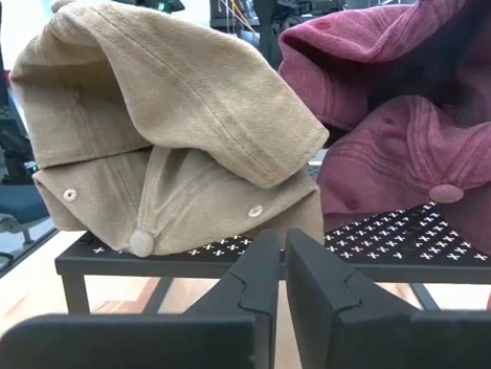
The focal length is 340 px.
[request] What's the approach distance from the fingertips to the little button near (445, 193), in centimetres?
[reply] about 11.7cm
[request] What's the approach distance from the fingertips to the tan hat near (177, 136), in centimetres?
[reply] about 8.8cm
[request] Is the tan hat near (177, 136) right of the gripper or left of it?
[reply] left
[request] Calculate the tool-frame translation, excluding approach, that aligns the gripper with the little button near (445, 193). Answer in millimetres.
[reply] right by 121mm, down by 31mm
